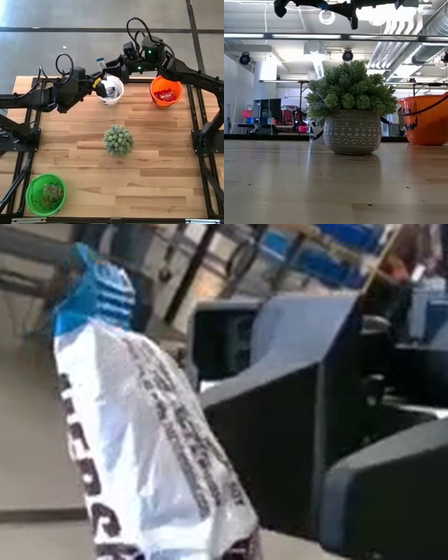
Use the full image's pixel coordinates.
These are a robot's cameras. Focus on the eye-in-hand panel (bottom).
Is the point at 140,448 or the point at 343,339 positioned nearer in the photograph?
the point at 140,448

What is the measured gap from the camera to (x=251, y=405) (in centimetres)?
14.1

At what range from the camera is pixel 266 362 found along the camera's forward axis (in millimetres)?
166

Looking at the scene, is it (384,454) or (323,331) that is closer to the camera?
(384,454)

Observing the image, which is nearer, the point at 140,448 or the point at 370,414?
the point at 140,448

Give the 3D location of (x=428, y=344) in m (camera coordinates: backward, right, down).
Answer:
(-0.183, 0.048, -0.010)

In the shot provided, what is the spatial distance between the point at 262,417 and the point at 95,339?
0.171 ft

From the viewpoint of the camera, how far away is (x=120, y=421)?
97mm

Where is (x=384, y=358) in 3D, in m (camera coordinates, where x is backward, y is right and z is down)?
(-0.184, 0.038, -0.007)

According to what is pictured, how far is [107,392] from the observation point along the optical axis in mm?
97

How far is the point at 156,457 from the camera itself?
97mm

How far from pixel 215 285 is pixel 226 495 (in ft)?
16.569

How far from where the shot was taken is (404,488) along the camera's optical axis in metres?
0.102

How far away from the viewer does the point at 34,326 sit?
4146 millimetres

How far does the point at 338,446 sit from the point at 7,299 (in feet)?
14.199

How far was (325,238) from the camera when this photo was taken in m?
5.279

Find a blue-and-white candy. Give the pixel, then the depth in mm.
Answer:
(140, 459), 96 mm
